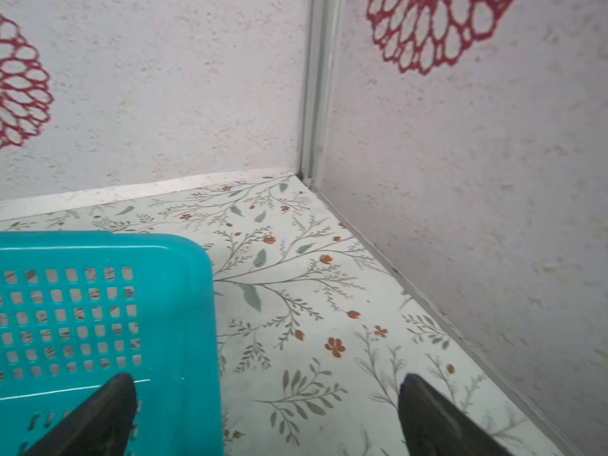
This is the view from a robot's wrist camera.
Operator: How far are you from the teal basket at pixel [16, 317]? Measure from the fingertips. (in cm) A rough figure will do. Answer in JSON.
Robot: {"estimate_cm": 18}
